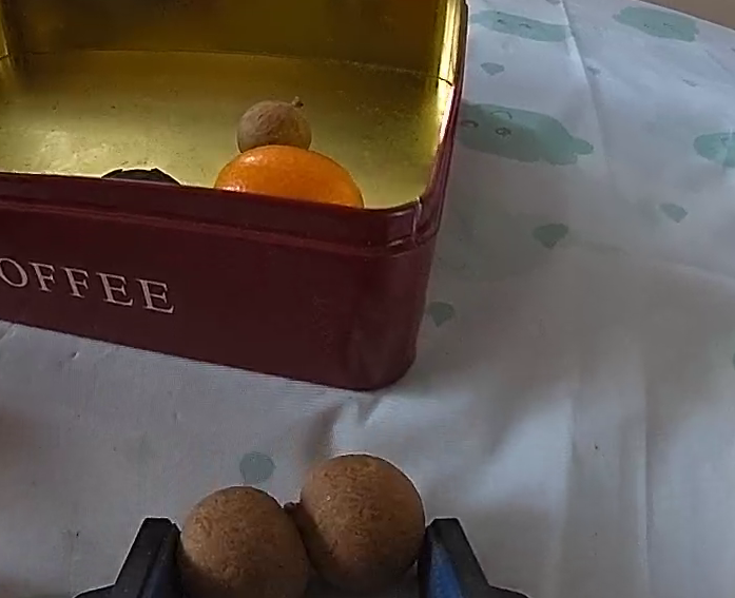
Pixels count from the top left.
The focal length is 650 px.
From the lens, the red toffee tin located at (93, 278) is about 14.2 cm away.
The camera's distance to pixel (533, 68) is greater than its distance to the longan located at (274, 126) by 9.7 cm.
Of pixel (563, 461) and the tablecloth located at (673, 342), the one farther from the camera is the tablecloth located at (673, 342).
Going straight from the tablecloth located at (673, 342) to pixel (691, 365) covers 0.9 cm.
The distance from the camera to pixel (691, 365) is 16.5 cm.
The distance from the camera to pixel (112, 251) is 13.5 cm.
